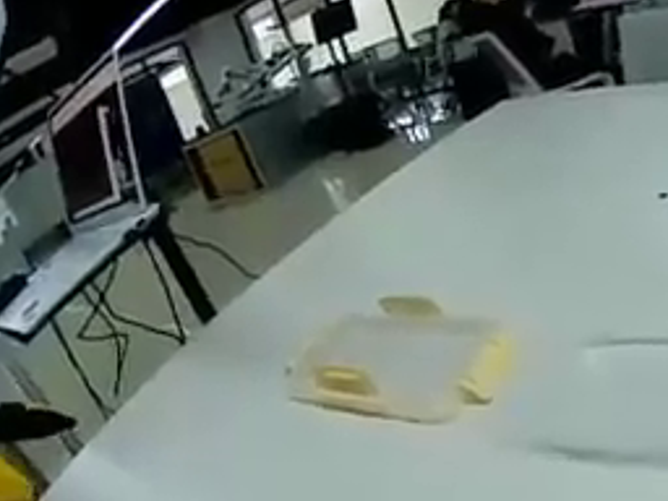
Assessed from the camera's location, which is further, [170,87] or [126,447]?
[170,87]

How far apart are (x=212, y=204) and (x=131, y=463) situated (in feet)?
17.497

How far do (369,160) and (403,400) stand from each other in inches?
170.44

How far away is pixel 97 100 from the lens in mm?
773

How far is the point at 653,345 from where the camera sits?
0.324 meters

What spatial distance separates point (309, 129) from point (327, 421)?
532.6 centimetres

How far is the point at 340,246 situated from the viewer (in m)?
0.752

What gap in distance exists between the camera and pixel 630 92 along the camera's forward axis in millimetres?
961

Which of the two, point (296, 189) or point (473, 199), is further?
point (296, 189)

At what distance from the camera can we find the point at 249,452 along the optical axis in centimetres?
42.2

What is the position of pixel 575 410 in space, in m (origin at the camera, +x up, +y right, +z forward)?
(-0.099, 0.148, 0.307)

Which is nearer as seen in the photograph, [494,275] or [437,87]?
[494,275]

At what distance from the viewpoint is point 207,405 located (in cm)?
52.1

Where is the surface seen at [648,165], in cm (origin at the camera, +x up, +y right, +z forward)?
(11.8, 37.8, 59.7)

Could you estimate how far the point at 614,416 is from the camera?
0.941ft

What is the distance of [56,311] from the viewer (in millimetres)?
655

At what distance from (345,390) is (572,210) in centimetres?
33.1
